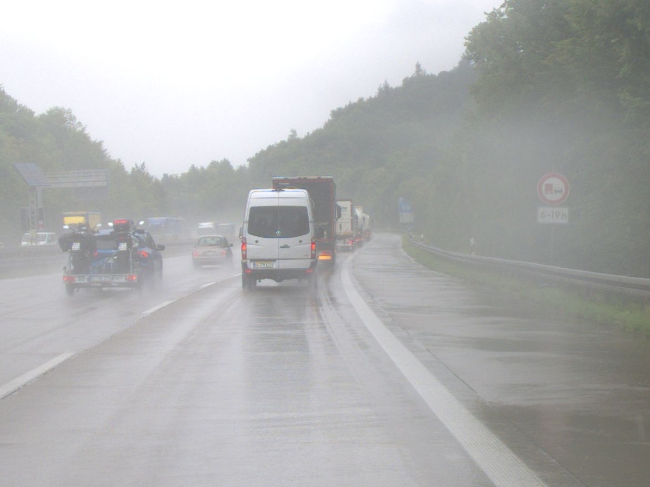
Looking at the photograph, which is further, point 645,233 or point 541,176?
point 645,233

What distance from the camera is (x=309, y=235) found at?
48.5 metres

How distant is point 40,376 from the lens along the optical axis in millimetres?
19198

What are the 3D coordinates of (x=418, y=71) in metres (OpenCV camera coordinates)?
(2.18, -3.98, 44.48)

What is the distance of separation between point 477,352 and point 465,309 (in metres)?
1.03

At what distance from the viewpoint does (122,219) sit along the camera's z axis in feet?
146

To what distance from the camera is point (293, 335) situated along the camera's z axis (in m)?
48.5

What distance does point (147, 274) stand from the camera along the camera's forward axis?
42901 mm

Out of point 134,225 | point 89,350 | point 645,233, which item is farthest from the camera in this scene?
point 645,233

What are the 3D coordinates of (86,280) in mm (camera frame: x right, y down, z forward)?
(-5404, 842, 43130)

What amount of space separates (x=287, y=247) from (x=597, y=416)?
9299mm

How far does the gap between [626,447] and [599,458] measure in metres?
0.66

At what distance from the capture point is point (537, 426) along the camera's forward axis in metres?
44.2

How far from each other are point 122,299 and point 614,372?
1145cm

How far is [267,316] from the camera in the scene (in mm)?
48542

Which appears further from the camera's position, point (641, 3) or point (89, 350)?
point (641, 3)

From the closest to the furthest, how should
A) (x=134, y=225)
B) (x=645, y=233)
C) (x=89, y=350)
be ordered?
(x=89, y=350) → (x=134, y=225) → (x=645, y=233)

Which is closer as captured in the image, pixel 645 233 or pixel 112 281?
pixel 112 281

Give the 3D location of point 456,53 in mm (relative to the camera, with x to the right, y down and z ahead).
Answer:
(3057, -4393, 44440)

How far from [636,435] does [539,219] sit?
17.8 ft

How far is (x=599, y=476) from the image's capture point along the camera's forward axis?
1734 inches

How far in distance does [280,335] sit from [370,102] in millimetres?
7062

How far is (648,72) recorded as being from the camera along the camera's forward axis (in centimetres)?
4401
